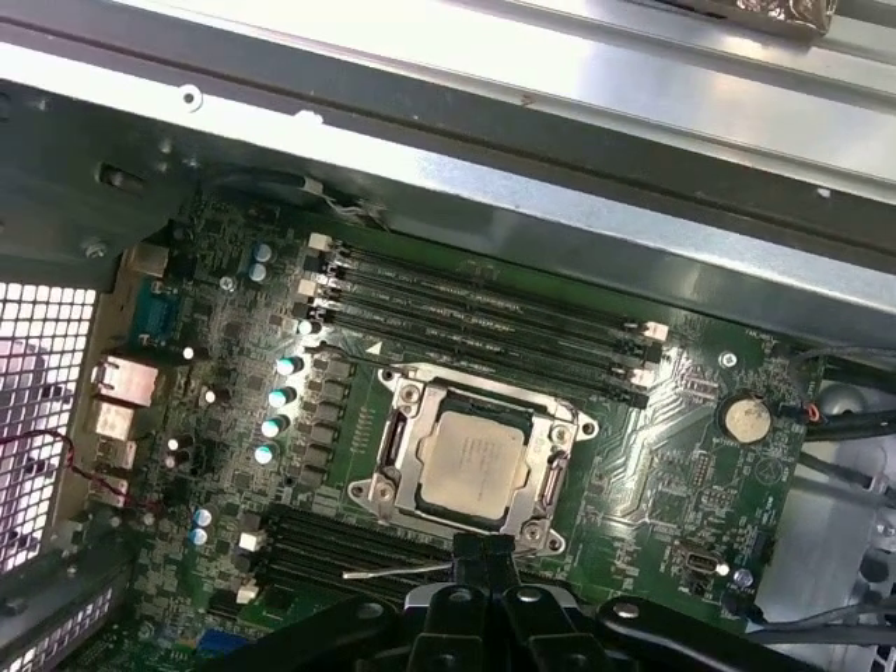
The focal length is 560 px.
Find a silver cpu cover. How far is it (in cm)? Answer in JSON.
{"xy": [473, 448], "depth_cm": 24.6}
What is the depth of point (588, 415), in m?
0.252
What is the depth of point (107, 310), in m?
0.225
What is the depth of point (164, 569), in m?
0.261
